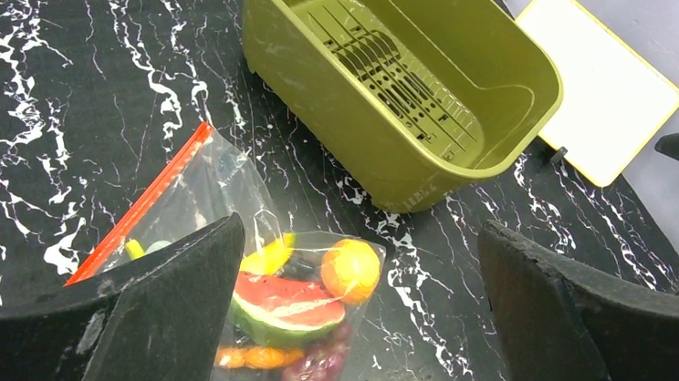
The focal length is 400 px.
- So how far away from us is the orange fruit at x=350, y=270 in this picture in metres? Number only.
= 0.372
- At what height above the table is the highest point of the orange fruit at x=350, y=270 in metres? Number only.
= 0.090
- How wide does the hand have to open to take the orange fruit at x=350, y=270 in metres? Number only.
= 0.058
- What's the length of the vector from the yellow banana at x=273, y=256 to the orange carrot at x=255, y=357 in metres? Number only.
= 0.096
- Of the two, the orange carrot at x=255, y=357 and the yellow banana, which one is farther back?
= yellow banana
